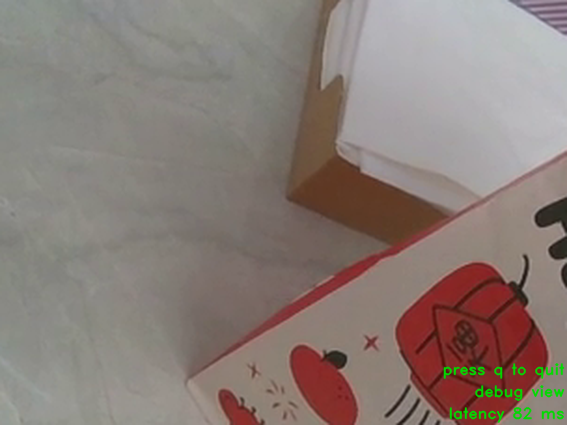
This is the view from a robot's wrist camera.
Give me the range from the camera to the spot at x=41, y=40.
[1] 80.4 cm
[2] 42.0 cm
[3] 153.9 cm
[2]

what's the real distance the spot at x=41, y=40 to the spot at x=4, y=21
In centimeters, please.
2.0 cm.

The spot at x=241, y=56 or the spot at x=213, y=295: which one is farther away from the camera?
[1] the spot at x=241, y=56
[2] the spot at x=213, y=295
[1]

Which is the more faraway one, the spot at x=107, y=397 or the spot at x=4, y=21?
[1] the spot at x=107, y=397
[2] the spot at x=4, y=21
[2]

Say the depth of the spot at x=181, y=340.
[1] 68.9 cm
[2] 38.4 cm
[2]

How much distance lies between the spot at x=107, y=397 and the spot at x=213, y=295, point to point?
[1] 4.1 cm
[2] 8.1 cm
[2]

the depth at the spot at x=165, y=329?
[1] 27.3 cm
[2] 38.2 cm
[2]

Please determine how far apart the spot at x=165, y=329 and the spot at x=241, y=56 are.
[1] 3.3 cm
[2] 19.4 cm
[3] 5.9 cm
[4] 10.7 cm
[2]

